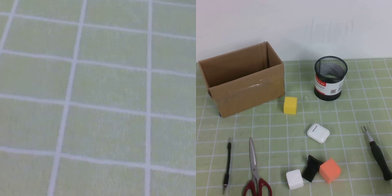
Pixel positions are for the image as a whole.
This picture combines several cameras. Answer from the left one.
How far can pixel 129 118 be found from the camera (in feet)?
1.041

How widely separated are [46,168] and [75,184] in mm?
17

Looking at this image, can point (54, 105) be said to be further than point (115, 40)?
No

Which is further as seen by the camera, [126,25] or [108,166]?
[126,25]

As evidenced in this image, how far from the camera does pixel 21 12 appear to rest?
1.247 ft

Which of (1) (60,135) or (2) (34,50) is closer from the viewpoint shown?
(1) (60,135)

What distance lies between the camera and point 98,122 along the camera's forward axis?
0.312 m

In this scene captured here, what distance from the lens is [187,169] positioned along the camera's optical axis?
0.967 feet

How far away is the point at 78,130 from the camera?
0.307 m

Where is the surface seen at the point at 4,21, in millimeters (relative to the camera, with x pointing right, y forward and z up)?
(-63, 371, 52)

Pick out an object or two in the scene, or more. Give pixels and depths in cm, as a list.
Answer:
- green mat (42, 73): 33.7 cm

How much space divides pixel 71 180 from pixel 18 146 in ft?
0.115

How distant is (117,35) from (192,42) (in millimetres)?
52

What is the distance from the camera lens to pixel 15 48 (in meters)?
0.351

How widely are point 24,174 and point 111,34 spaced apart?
132 millimetres

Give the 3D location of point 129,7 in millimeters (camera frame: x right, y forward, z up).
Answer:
(22, 398, 65)

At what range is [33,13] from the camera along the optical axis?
14.99 inches

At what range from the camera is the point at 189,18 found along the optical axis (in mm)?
396
